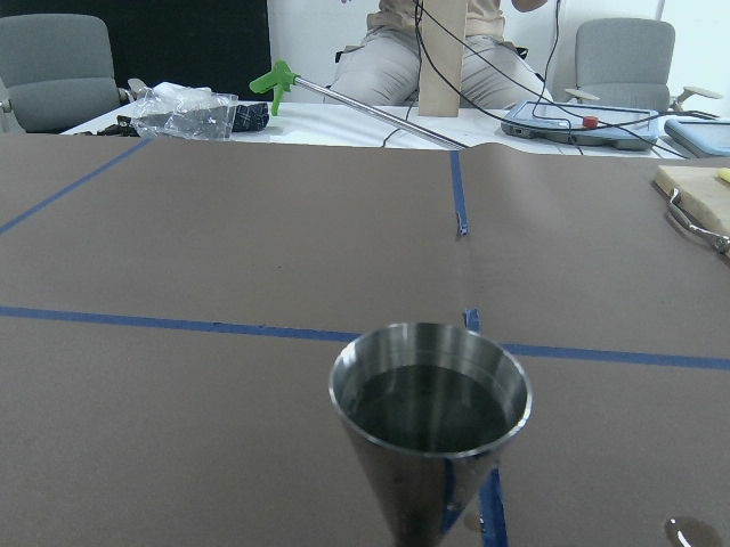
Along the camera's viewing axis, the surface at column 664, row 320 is 0.35 meters out.
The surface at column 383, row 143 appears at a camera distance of 1.05 meters.
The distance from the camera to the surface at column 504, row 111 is 1.29 meters.
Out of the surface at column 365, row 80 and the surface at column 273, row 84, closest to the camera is the surface at column 273, row 84.
